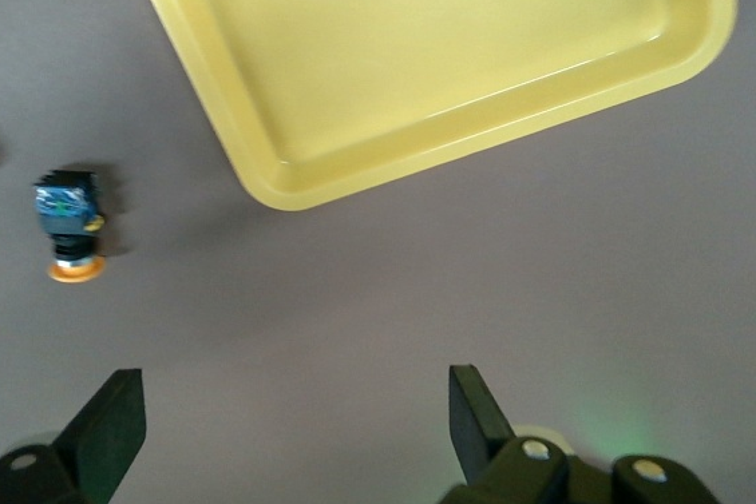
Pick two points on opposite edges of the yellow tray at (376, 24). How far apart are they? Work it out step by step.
Real size ≈ 34.7 cm
Edge pixels: (170, 37), (727, 37)
Size in pixels = 727 - 170 = 557 px
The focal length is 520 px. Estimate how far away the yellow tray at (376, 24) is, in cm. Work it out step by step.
Distance from the camera = focal length × real size / size in pixels = 520 × 34.7 / 557 = 32.4 cm
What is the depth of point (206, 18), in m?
0.33
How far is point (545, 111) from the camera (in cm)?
34.0
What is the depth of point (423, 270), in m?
0.43
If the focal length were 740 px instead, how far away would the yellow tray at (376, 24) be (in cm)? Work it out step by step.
Distance from the camera = focal length × real size / size in pixels = 740 × 34.7 / 557 = 46.1 cm
